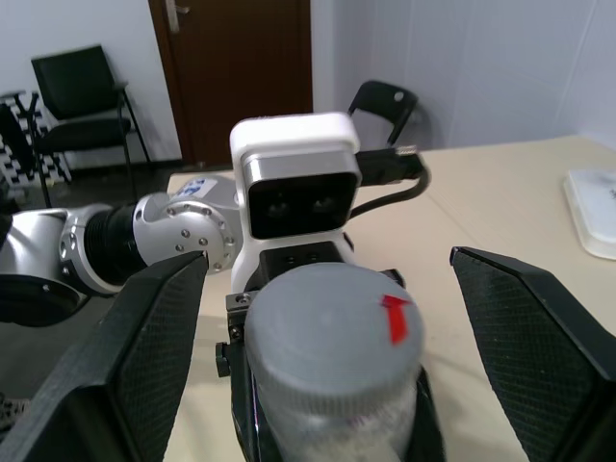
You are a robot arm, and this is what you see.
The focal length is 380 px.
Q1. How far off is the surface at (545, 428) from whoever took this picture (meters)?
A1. About 0.067 meters from the camera.

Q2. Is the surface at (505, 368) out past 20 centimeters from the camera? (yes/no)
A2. No.

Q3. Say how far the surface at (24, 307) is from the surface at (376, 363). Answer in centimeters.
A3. My estimate is 26.1 centimeters.

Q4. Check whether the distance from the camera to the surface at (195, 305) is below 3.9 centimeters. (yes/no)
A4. No.

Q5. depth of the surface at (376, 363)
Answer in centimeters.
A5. 7.6 centimeters or so.

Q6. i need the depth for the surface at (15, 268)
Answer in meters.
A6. Maybe 0.233 meters.

